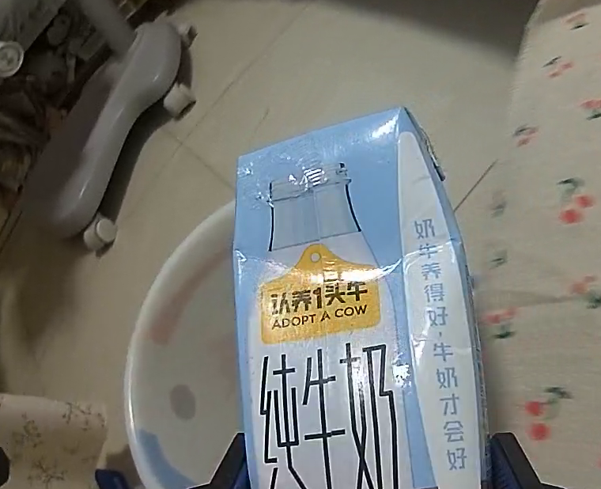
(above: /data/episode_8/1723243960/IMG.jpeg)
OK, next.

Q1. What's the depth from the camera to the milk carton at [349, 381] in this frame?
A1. The distance from the camera to the milk carton at [349, 381] is 98 millimeters.

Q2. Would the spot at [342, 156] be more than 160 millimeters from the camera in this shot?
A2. no

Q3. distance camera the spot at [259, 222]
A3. In this image, the depth of the spot at [259, 222] is roughly 121 millimeters.

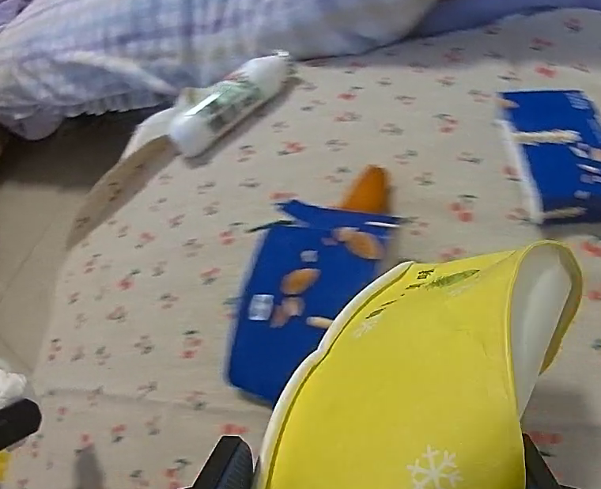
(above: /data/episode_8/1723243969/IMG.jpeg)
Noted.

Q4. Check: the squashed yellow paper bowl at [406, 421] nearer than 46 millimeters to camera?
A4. no

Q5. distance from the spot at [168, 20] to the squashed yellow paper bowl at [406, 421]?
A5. From the spot at [168, 20] to the squashed yellow paper bowl at [406, 421] it is 587 millimeters.

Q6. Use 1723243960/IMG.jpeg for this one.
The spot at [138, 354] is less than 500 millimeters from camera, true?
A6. yes

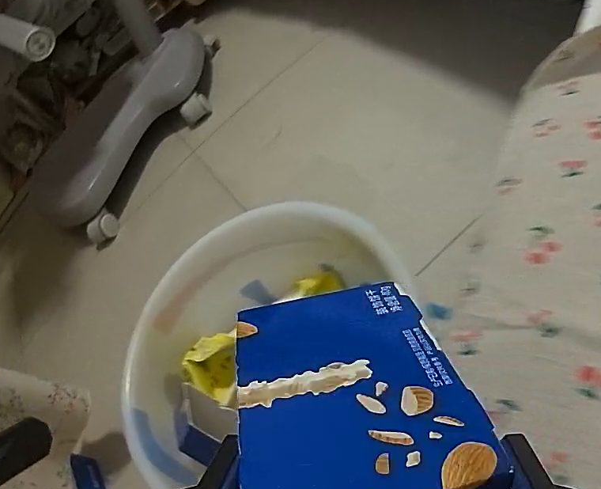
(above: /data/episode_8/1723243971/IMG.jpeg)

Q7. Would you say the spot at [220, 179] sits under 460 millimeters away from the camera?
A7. no

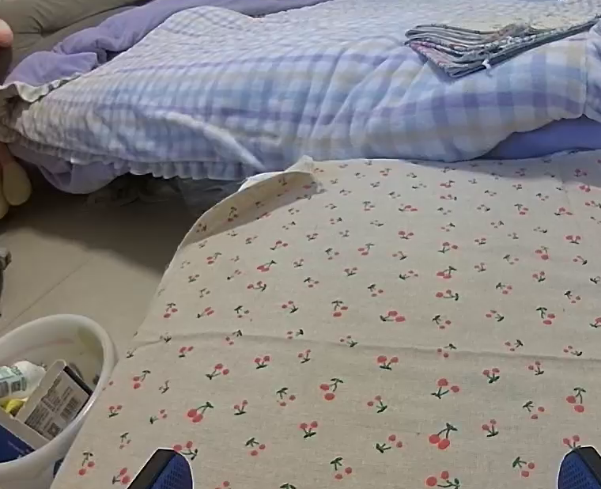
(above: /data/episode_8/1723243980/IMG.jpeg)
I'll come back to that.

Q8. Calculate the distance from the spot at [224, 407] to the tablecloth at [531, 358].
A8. The spot at [224, 407] and the tablecloth at [531, 358] are 198 millimeters apart.

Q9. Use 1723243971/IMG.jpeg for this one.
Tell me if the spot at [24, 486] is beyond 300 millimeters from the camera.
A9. yes

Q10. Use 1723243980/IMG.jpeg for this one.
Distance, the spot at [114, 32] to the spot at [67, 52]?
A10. The vector from the spot at [114, 32] to the spot at [67, 52] has a length of 166 millimeters.

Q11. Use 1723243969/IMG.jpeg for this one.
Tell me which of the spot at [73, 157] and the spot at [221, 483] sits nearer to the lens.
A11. Of the spot at [73, 157] and the spot at [221, 483], the one in front from the camera's view is the spot at [221, 483].

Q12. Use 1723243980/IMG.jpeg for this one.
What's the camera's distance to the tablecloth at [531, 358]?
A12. The tablecloth at [531, 358] appears at a camera distance of 277 millimeters.

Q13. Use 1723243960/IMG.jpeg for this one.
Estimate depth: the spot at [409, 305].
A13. Along the camera's viewing axis, the spot at [409, 305] is 100 millimeters out.

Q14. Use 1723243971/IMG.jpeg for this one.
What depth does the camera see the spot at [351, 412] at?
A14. The spot at [351, 412] is at a depth of 104 millimeters.

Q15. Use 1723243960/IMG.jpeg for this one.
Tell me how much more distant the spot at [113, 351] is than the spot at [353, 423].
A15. Seen from the camera, the spot at [113, 351] lies further off than the spot at [353, 423] by about 718 millimeters.

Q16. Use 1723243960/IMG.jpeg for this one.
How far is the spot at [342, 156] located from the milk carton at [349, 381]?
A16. distance from the spot at [342, 156] to the milk carton at [349, 381] is roughly 55 millimeters

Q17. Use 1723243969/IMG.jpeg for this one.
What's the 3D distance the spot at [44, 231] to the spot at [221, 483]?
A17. Between the spot at [44, 231] and the spot at [221, 483], the distance is 1194 millimeters.

